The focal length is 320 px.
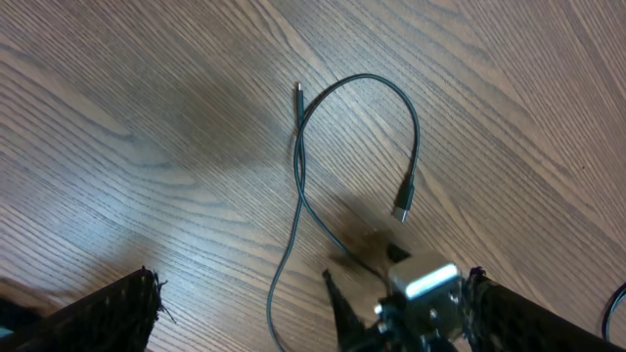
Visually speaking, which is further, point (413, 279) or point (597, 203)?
point (597, 203)

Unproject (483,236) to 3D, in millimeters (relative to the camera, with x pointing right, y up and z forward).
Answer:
(201, -71, 375)

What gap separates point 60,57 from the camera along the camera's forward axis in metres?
0.249

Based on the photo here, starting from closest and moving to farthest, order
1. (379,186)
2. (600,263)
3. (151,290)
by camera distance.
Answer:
1. (151,290)
2. (379,186)
3. (600,263)

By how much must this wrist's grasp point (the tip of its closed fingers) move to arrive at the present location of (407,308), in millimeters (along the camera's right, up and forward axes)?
(61, -51, 109)

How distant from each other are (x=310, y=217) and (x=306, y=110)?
0.359 feet

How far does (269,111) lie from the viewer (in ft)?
0.951

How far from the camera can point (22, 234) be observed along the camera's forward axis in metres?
0.284

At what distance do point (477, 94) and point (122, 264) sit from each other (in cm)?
39.2

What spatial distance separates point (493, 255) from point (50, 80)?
485 mm

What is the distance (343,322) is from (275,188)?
5.34 inches

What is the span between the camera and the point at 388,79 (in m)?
0.300

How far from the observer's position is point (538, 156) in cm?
35.6

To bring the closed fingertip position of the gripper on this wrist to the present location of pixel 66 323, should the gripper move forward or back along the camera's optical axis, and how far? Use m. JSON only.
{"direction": "back", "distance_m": 0.032}

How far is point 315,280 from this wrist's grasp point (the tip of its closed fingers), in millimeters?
270

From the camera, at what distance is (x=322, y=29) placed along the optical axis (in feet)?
0.908

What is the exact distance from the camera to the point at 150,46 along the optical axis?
258 mm

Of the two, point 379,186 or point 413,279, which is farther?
point 379,186

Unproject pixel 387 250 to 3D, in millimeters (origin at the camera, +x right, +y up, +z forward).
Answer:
(82, -83, 355)

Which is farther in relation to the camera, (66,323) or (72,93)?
(72,93)

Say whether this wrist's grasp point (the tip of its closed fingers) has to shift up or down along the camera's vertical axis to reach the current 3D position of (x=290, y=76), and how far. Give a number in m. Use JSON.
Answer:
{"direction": "up", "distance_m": 0.123}

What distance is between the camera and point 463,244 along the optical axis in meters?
0.374

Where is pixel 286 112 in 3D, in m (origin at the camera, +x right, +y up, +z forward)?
(-0.026, 0.059, 0.293)

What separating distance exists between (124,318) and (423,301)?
0.580ft

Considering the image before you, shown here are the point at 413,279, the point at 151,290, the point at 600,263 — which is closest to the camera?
the point at 151,290

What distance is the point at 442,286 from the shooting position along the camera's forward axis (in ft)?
0.673

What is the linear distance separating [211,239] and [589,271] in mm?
490
